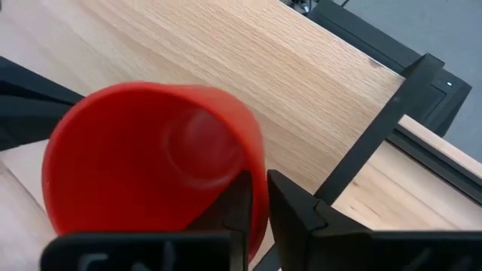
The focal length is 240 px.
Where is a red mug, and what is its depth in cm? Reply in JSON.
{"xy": [154, 142], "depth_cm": 14.8}
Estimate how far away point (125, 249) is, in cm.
3.5
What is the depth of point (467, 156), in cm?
27.8
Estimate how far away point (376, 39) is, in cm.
67.0
